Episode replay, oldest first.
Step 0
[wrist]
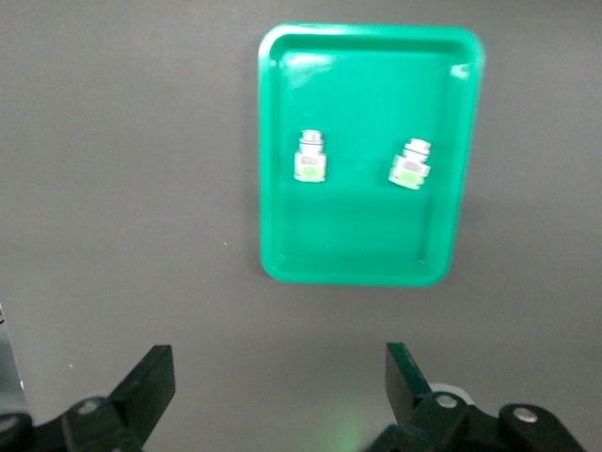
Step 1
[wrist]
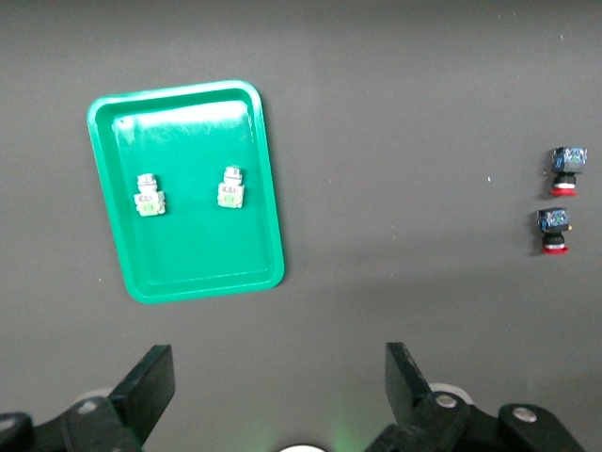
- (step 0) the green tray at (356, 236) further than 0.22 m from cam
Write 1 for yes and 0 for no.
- 1
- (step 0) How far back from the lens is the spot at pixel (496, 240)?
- 0.528 m
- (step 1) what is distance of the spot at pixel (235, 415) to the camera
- 0.686 m
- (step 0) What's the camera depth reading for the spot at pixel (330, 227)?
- 0.526 m
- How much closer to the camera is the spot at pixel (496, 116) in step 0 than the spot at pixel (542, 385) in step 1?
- 0.219 m
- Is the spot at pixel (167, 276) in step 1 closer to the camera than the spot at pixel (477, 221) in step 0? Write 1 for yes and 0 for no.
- 0
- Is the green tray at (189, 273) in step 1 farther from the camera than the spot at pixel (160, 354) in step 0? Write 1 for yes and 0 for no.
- 1
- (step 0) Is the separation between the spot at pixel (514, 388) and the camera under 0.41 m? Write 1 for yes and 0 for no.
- 0
